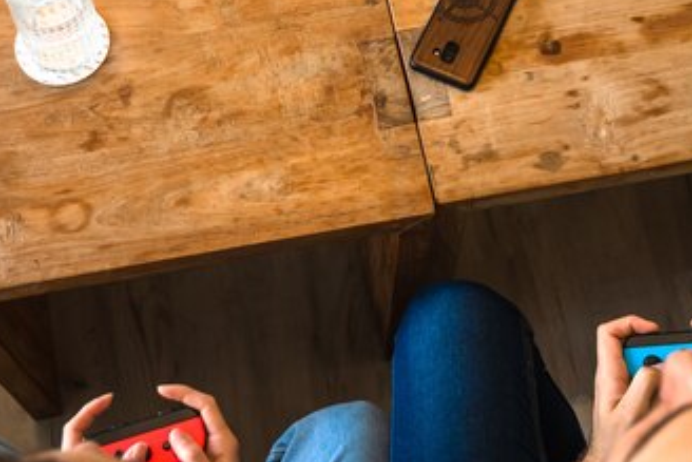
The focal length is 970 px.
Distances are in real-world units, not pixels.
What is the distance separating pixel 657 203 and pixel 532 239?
0.69 ft

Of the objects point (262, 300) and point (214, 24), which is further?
point (262, 300)

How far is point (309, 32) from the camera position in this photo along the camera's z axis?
112cm

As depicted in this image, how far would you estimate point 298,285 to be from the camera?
153cm

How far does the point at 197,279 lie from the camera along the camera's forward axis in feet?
5.03

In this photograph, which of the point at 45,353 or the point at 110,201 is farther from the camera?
the point at 45,353

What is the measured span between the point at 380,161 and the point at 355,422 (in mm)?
304

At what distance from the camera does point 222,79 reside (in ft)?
3.59

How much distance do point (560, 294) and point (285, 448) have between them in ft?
1.91

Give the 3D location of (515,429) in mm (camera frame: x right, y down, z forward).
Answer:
(184, 216, 1067)

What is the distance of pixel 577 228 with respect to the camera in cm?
157

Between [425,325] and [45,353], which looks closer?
[425,325]

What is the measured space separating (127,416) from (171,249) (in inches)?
19.4

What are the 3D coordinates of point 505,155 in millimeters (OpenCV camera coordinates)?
(174, -83, 1076)

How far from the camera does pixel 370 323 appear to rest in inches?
59.5

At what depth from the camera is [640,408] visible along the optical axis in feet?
3.06

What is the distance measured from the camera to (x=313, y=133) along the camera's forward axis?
1.08 metres

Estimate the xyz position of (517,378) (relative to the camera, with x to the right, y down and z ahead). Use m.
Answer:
(0.19, 0.17, 1.10)

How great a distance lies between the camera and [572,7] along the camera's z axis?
1.14 meters

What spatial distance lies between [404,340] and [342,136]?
0.26 meters

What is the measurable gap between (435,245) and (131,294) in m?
0.49
